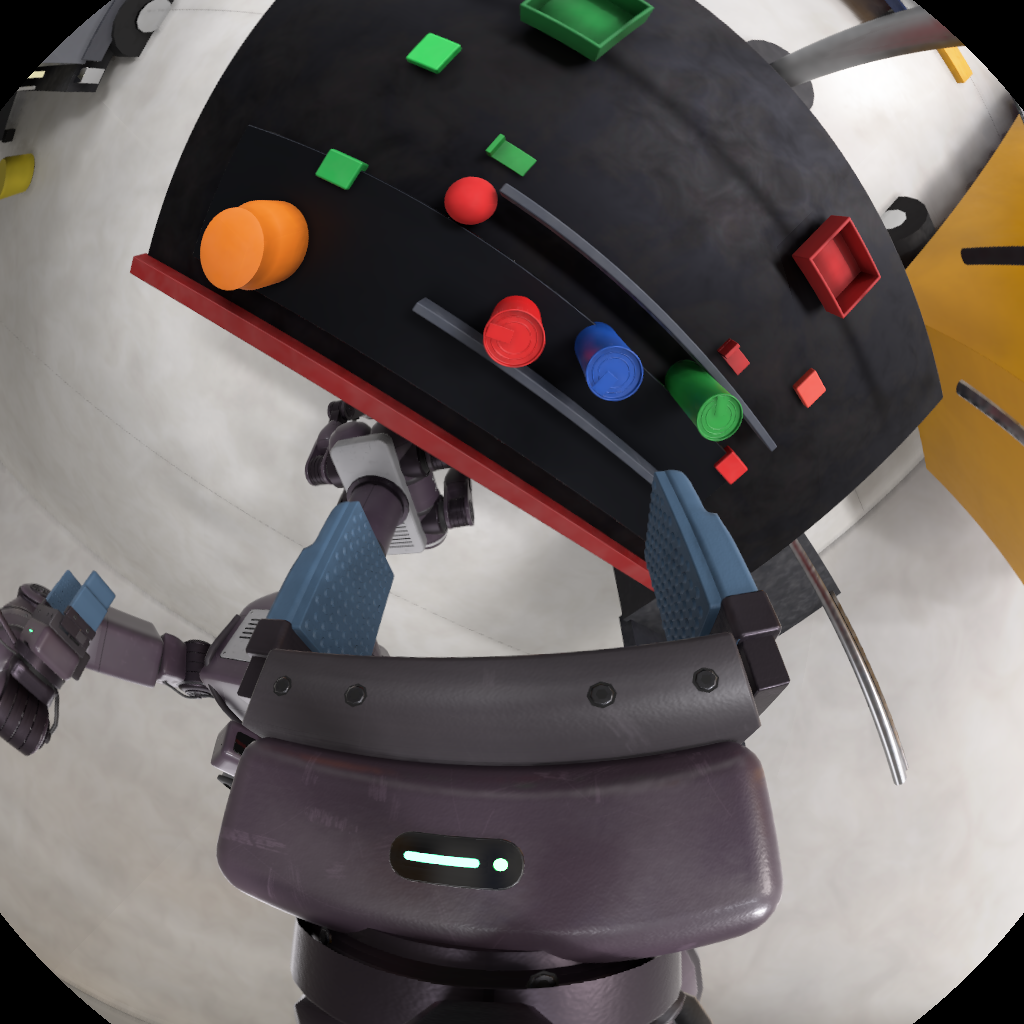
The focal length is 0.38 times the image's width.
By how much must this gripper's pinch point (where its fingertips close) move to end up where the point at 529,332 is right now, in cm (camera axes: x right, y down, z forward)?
(1.8, -17.2, 20.5)

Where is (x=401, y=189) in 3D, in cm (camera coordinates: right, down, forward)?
(-12.5, -36.6, 32.7)

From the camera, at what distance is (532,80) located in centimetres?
23.8

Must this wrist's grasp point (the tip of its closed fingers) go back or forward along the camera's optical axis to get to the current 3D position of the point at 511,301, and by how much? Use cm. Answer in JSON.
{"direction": "forward", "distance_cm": 23.3}

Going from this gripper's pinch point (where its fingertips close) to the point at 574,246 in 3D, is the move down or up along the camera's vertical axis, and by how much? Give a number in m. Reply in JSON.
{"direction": "up", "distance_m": 0.284}

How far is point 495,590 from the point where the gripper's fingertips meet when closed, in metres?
2.195

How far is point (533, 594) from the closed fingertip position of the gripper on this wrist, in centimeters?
221.5

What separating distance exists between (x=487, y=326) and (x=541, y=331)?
5.0 cm

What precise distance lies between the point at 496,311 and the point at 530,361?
0.203 ft

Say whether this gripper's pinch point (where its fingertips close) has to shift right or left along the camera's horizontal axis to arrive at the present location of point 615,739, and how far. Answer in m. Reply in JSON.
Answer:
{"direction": "right", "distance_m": 0.017}

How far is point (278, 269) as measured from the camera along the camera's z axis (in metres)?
0.327

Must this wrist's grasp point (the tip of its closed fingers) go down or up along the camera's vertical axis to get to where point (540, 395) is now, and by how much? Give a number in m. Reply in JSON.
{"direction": "up", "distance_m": 0.141}

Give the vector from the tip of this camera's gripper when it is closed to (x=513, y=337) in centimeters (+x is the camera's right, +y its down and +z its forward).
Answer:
(0.3, -16.9, 20.9)

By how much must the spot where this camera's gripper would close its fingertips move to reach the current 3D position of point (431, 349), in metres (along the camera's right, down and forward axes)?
(-0.097, -0.204, 0.312)

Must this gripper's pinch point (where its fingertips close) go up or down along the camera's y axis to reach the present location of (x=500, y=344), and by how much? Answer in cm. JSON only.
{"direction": "up", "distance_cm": 16.3}

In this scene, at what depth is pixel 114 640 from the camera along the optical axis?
15.81 inches

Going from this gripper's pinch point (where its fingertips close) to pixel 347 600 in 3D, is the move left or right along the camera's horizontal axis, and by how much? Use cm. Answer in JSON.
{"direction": "left", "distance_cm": 4.8}

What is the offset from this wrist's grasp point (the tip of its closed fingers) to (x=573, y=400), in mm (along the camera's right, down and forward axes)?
(80, -148, 351)

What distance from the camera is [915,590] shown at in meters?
1.326

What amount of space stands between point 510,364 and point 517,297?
0.100 meters
